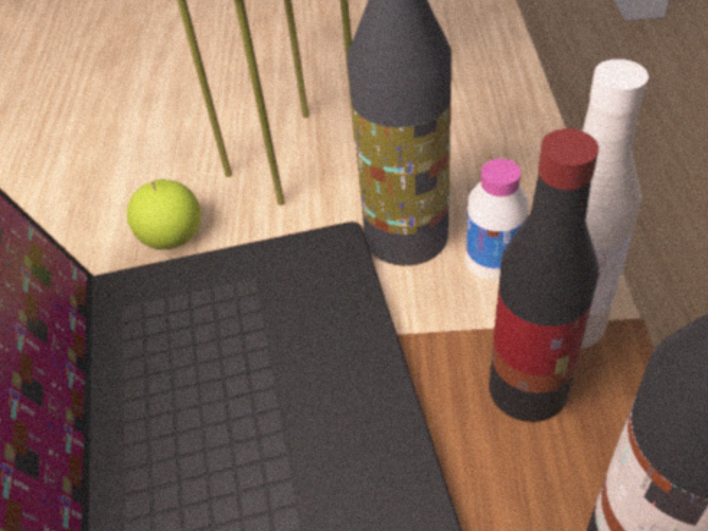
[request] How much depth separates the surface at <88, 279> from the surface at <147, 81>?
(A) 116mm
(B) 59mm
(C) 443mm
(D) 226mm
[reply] D
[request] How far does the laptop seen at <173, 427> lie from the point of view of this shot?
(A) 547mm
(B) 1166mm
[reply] A
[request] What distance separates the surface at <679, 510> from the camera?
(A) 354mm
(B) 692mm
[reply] A
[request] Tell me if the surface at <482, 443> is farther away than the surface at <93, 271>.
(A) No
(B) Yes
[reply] A
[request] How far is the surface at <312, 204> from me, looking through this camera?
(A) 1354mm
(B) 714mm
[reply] B
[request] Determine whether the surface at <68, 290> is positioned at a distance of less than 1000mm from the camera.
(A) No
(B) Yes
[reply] B
